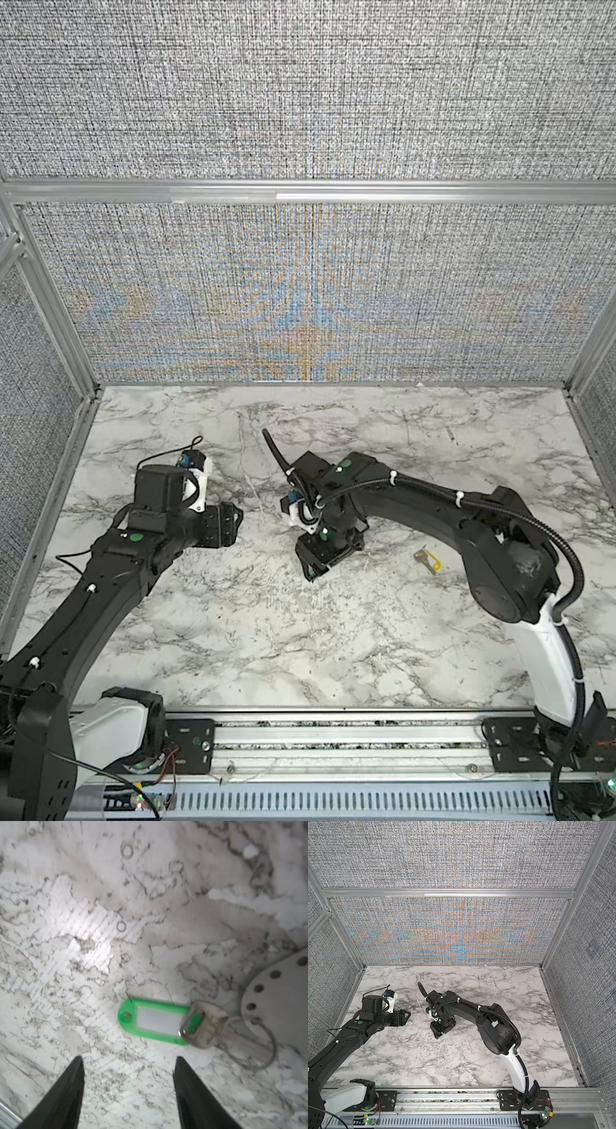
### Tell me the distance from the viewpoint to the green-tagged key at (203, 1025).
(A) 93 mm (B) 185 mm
(A)

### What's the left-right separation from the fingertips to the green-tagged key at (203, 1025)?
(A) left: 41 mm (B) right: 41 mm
(B)

